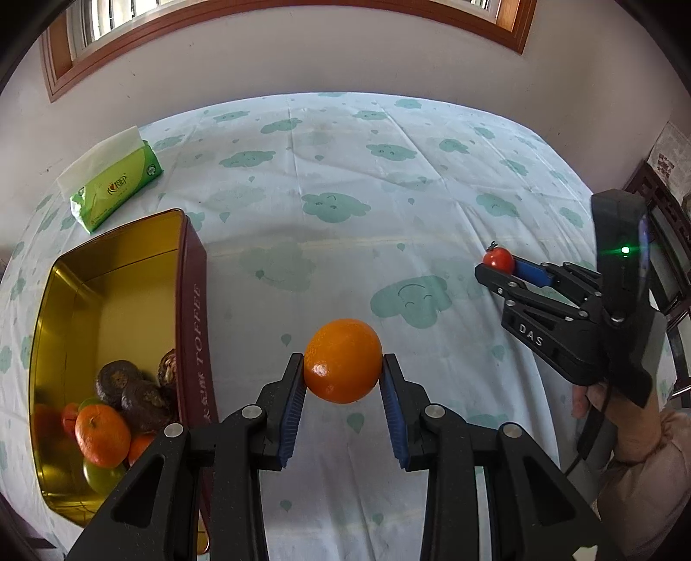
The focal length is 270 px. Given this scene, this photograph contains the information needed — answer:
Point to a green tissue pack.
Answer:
(117, 186)

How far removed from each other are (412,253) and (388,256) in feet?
0.07

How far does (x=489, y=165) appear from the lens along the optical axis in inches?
13.14

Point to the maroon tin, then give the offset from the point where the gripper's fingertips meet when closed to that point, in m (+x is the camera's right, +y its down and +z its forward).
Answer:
(192, 311), offset (-0.099, -0.023, 0.025)

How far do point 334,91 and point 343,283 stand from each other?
685 millimetres

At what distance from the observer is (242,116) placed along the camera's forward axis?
0.36 meters

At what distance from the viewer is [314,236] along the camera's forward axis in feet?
0.75

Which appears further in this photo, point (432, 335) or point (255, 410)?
point (432, 335)

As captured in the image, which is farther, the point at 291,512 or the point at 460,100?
the point at 460,100

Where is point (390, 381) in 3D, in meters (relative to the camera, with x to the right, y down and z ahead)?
(0.018, 0.034, 0.096)

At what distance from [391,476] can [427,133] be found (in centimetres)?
45.0

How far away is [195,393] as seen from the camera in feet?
0.41

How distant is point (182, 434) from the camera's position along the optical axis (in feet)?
0.20

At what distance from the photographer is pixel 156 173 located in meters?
0.27

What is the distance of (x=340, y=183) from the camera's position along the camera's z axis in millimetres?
270

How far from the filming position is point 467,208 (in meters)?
0.27

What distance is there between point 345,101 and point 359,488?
1.818 feet

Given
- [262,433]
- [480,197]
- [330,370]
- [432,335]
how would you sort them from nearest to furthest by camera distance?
[262,433] < [330,370] < [432,335] < [480,197]

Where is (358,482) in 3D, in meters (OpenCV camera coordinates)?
(0.009, 0.119, 0.136)
